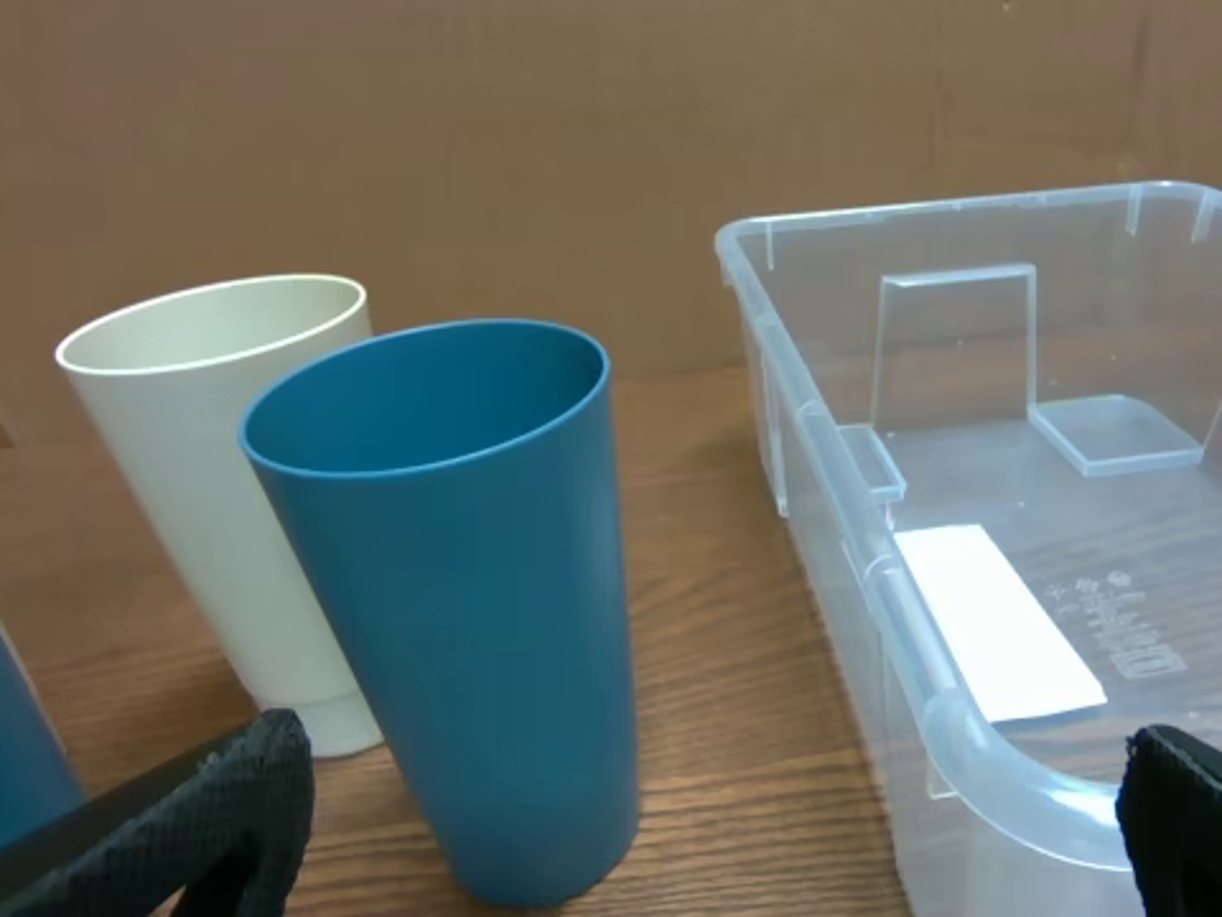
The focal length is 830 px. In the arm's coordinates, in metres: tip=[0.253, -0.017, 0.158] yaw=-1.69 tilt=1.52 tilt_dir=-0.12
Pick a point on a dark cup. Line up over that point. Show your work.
Dark cup: at (418, 403)
Going straight down, the gripper lands: below the picture
Error right in the picture ≈ -0.092 m
Error up in the picture ≈ 0.158 m
Picture right, in the arm's axes = (cos(yaw), sin(yaw)) = (cos(-1.69), sin(-1.69)) = (-0.119, -0.993)
Picture up, in the arm's axes = (-sin(yaw), cos(yaw)) = (0.993, -0.119)
Move = error right × picture right + error up × picture up = -0.092 × (-0.119, -0.993) + 0.158 × (0.993, -0.119) = (0.168, 0.073) m
New position = tip + move = (0.253, -0.017) + (0.168, 0.073) = (0.421, 0.056) m
Distance to move = √(0.168² + 0.073²) = 0.183 m
Lined up before the move (within 0.02 m)? 0.183 ≥ 0.02, so no
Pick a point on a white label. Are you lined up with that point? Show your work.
White label: at (1029, 676)
Going straight down, the gripper lands: below the picture
Error right in the picture ≈ 0.114 m
Error up in the picture ≈ 0.178 m
Picture right, in the arm's axes = (cos(yaw), sin(yaw)) = (cos(-1.69), sin(-1.69)) = (-0.119, -0.993)
Picture up, in the arm's axes = (-sin(yaw), cos(yaw)) = (0.993, -0.119)
Move = error right × picture right + error up × picture up = 0.114 × (-0.119, -0.993) + 0.178 × (0.993, -0.119) = (0.163, -0.134) m
New position = tip + move = (0.253, -0.017) + (0.163, -0.134) = (0.416, -0.151) m
Distance to move = √(0.163² + (-0.134)²) = 0.211 m
Lined up (within 0.02 m)? 0.211 ≥ 0.02, so no
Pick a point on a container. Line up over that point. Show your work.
Container: at (1118, 548)
Going straight down, the gripper lands: below the picture
Error right in the picture ≈ 0.183 m
Error up in the picture ≈ 0.260 m
Picture right, in the arm's axes = (cos(yaw), sin(yaw)) = (cos(-1.69), sin(-1.69)) = (-0.119, -0.993)
Picture up, in the arm's axes = (-sin(yaw), cos(yaw)) = (0.993, -0.119)
Move = error right × picture right + error up × picture up = 0.183 × (-0.119, -0.993) + 0.260 × (0.993, -0.119) = (0.236, -0.213) m
New position = tip + move = (0.253, -0.017) + (0.236, -0.213) = (0.489, -0.230) m
Distance to move = √(0.236² + (-0.213)²) = 0.318 m
Lined up before the move (within 0.02 m)? 0.318 ≥ 0.02, so no
